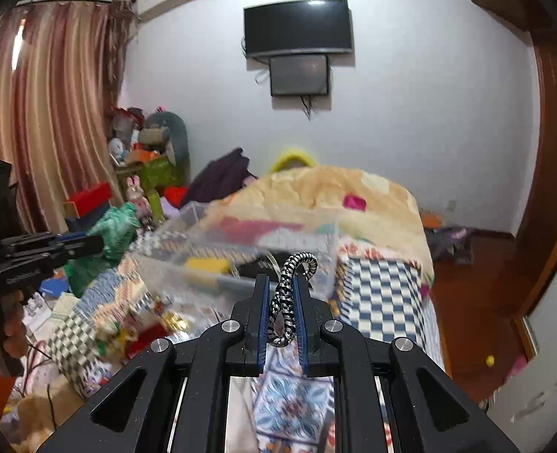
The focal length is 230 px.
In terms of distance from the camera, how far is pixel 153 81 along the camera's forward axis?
1527 millimetres

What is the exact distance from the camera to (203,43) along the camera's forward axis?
1305 millimetres

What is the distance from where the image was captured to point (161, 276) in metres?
0.262

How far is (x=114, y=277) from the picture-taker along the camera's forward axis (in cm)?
33.5

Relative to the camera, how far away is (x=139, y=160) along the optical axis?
4.574 ft

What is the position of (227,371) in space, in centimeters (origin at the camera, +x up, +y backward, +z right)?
(-4.6, -6.1, -1.6)

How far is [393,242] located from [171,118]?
71.69 inches

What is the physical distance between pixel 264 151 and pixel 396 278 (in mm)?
1525

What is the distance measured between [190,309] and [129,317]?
0.089 metres

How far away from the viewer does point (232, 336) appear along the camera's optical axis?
70 mm

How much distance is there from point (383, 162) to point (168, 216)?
1.432 metres

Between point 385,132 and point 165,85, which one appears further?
point 165,85

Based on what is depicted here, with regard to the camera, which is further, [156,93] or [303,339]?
[156,93]

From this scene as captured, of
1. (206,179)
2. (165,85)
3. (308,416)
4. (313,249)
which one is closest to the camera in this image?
(308,416)

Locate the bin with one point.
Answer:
[195,255]

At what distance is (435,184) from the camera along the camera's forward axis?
141.8cm

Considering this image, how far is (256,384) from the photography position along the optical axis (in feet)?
0.616

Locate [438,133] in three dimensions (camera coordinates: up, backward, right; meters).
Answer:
(0.656, -1.235, 1.133)

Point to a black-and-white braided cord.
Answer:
(287, 288)
